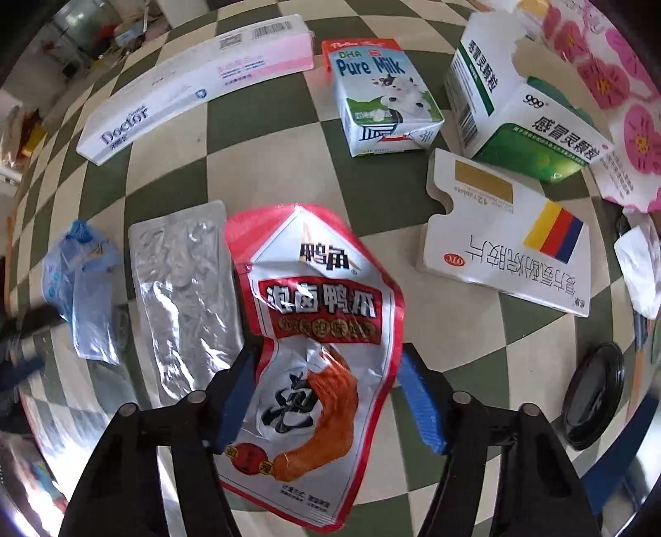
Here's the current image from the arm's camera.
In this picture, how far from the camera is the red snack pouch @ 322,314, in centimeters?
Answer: 11.3 centimeters
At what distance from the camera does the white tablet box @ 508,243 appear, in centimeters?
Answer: 11.8 centimeters
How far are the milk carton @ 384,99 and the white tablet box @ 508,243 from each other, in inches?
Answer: 4.1 inches
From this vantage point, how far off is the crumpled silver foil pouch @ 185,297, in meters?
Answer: 0.127 meters
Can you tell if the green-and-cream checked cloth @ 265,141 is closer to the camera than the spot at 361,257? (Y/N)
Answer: N
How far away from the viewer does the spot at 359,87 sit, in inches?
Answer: 4.2 inches
